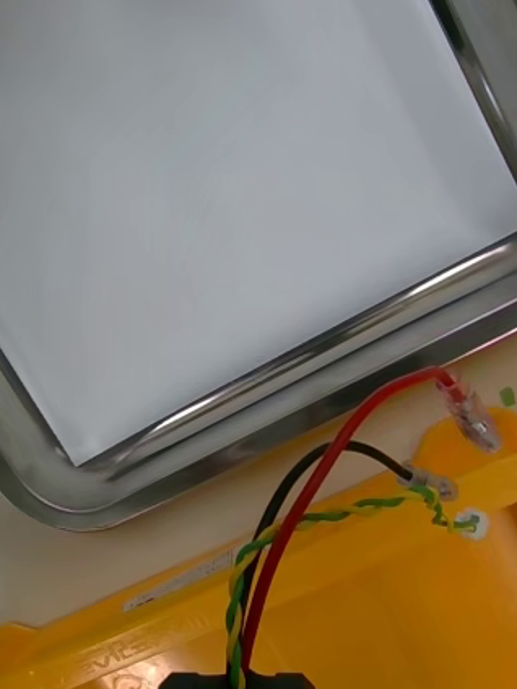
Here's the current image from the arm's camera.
pixel x=478, y=306 camera distance (inches): 9
pixel x=215, y=202 camera distance (inches): 10
pixel x=124, y=56 camera distance (inches): 10
pixel x=299, y=553 camera distance (inches): 8
pixel x=132, y=683 camera distance (inches): 12
pixel x=413, y=642 camera distance (inches): 11
pixel x=121, y=212 depth value (inches): 10
